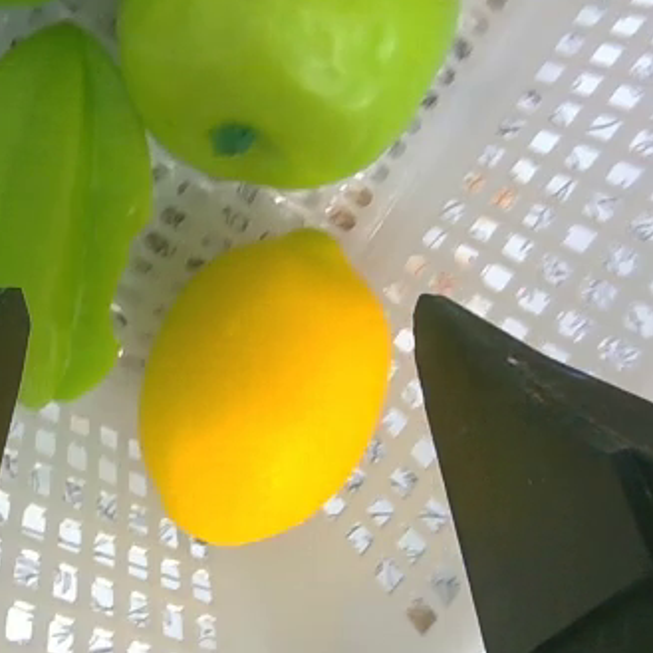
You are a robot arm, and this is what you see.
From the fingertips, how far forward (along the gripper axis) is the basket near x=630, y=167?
69 millimeters
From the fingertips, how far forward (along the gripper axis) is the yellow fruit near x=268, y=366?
14 millimeters
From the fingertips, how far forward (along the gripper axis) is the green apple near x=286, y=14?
47 millimeters
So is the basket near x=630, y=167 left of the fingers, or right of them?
right
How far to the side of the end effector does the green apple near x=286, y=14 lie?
13 millimeters to the right
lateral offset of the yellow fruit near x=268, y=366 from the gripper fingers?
12 millimeters to the right
